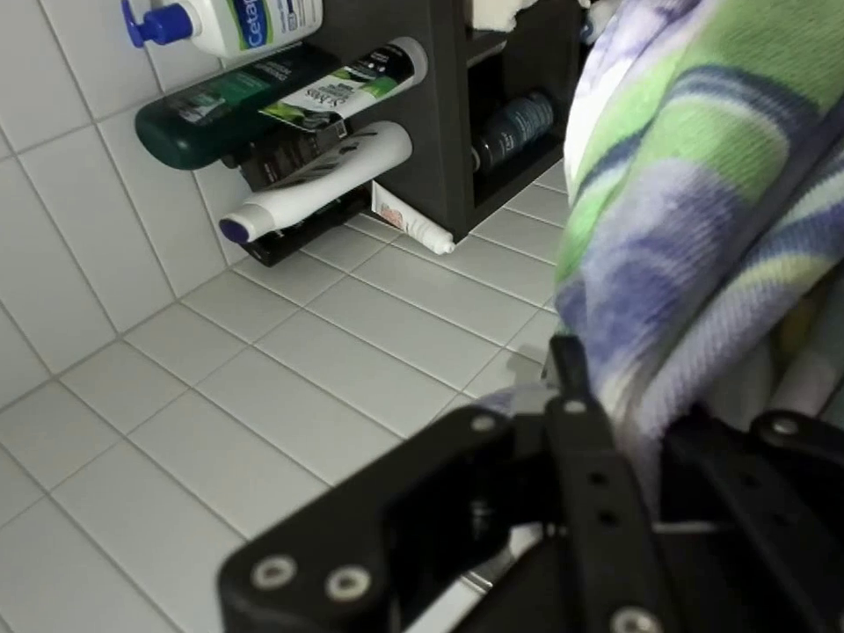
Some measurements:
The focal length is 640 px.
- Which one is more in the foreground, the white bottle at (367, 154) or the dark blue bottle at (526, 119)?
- The white bottle, it seems.
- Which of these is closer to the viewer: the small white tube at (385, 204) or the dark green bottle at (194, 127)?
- Going with the dark green bottle.
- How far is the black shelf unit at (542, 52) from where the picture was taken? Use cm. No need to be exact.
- The black shelf unit at (542, 52) sits about 92cm away.
